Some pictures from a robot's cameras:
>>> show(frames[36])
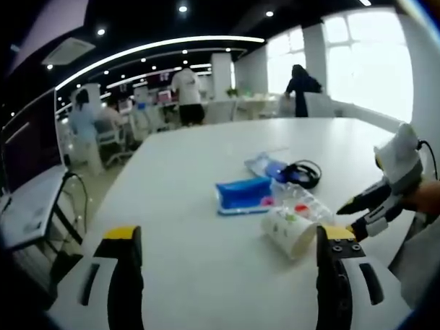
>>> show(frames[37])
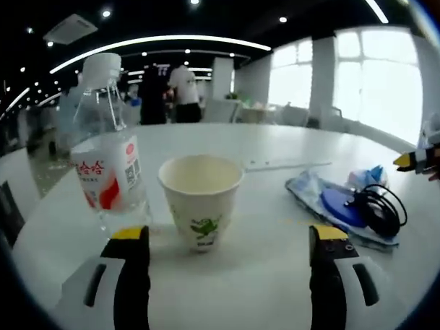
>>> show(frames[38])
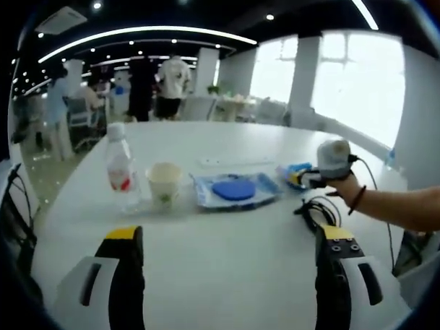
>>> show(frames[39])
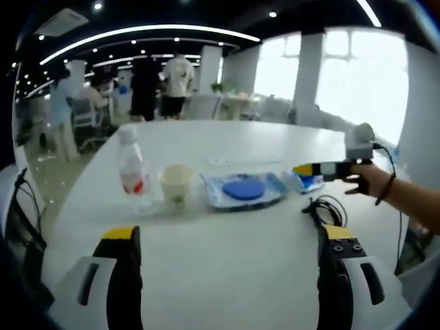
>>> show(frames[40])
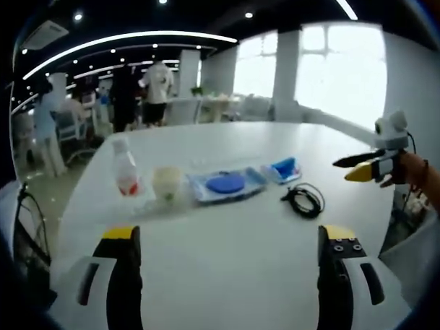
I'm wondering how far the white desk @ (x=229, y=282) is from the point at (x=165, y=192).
Roughly 21.1 cm.
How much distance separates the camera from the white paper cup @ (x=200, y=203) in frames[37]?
It's 10.1 cm away.
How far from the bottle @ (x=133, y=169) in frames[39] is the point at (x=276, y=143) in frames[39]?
approx 66.0 cm
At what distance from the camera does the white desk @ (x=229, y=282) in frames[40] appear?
It's roughly 19.0 cm from the lens.
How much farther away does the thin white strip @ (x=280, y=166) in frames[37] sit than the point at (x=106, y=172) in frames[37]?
Estimated 25.3 cm.
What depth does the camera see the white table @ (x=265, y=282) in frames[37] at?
Estimated at 10.2 cm.
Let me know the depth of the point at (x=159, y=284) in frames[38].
Around 15.5 cm.
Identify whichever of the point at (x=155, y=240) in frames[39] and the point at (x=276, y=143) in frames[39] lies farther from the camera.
My answer is the point at (x=276, y=143) in frames[39].
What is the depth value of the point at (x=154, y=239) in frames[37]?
The camera is 14.3 cm from the point at (x=154, y=239) in frames[37].
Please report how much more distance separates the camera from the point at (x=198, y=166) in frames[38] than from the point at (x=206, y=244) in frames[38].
Around 22.7 cm deeper.
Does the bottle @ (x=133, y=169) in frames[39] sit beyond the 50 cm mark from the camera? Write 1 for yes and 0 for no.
0
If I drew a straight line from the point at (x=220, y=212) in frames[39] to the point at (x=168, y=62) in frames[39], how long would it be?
It comes to 261.4 cm.
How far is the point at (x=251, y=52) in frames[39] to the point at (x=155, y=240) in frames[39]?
Close to 545.2 cm.
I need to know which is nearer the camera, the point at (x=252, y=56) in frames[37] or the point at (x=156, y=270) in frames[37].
The point at (x=156, y=270) in frames[37], it seems.
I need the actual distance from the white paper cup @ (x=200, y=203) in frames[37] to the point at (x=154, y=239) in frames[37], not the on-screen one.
That's roughly 9.1 cm.
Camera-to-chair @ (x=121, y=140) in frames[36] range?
The camera is 243.4 cm from the chair @ (x=121, y=140) in frames[36].
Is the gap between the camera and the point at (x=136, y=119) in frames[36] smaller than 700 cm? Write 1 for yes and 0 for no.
1
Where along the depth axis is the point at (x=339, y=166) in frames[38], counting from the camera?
It's about 22.2 cm away.
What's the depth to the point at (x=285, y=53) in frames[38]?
269.3 cm, roughly.
